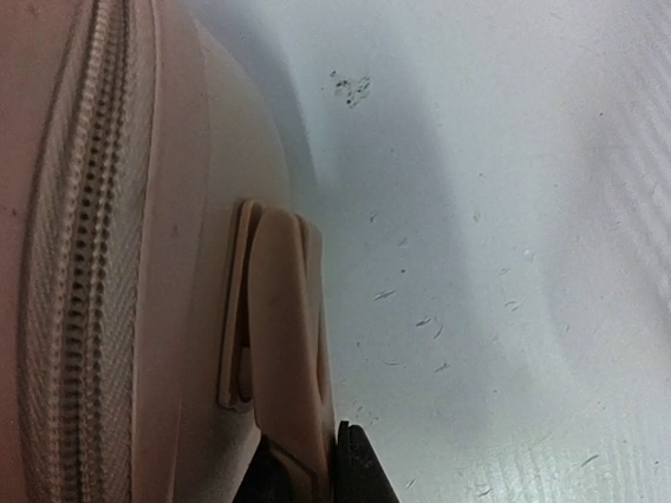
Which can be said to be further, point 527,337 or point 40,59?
point 527,337

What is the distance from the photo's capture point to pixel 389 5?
16.2cm

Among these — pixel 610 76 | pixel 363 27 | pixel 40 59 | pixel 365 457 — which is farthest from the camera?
pixel 363 27

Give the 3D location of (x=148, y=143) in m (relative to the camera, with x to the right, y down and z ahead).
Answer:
(-0.034, -0.020, 0.068)

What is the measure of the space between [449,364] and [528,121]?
0.318 feet

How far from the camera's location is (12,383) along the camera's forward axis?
0.161 ft

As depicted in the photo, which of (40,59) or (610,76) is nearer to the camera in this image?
(40,59)

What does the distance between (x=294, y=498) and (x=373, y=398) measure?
8.5cm

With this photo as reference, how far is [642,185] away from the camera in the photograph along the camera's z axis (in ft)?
0.41

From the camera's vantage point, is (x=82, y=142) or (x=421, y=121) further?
(x=421, y=121)

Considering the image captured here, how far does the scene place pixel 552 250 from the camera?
134mm

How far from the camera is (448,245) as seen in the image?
0.477ft

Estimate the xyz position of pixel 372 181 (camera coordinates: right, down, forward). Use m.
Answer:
(0.015, -0.027, 0.156)

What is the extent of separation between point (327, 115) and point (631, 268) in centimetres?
13.6

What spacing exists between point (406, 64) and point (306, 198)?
7.1cm

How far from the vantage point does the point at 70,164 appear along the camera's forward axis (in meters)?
0.06

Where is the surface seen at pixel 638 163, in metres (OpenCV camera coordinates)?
(0.118, -0.033, 0.125)

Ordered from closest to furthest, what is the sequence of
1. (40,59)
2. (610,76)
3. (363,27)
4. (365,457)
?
1. (40,59)
2. (365,457)
3. (610,76)
4. (363,27)

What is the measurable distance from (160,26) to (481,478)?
17.4 centimetres

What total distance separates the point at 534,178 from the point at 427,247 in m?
0.05

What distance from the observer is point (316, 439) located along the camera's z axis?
73mm

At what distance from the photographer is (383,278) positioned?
0.15 m

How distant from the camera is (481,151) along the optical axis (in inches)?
5.70
